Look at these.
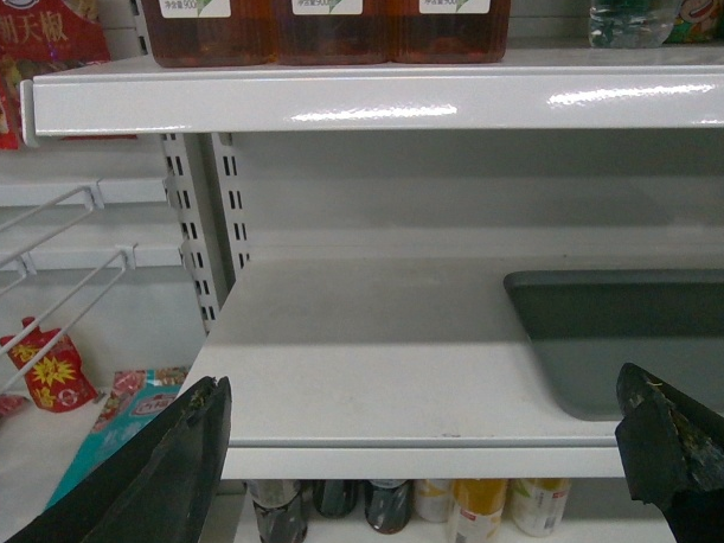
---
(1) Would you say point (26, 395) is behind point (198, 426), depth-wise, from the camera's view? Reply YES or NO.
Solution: YES
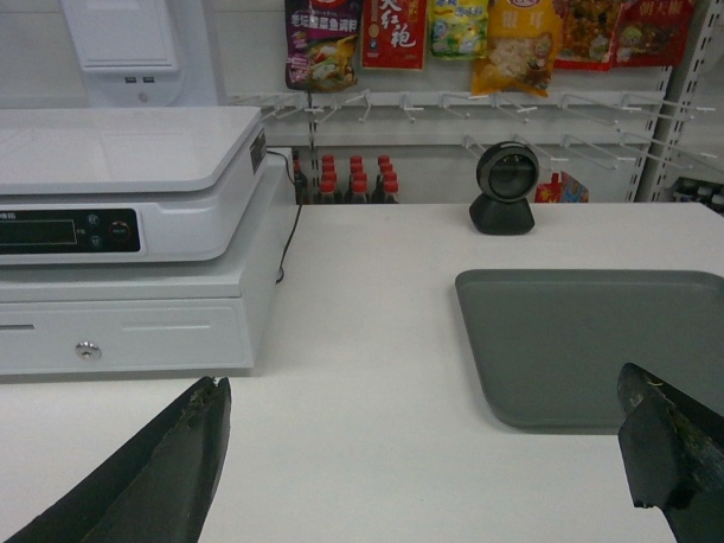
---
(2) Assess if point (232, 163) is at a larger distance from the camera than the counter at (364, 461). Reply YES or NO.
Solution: YES
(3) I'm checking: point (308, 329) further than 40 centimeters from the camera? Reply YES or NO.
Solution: YES
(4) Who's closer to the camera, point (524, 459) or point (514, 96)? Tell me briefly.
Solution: The nearer one is point (524, 459).
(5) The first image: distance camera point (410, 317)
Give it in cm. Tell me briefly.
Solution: About 57.1 centimeters.
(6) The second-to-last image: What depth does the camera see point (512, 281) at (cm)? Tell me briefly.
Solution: Roughly 61.2 centimeters.
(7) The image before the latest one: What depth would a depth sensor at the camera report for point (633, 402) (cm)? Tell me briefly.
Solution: Looks like 9.1 centimeters.
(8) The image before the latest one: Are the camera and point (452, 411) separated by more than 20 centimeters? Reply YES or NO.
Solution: YES
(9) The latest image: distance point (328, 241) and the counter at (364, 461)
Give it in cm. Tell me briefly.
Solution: Somewhere around 40.3 centimeters.
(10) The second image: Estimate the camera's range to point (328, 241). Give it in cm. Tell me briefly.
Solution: Depth: 72.4 centimeters.
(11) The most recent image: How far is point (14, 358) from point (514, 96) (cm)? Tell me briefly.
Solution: My estimate is 112.0 centimeters.
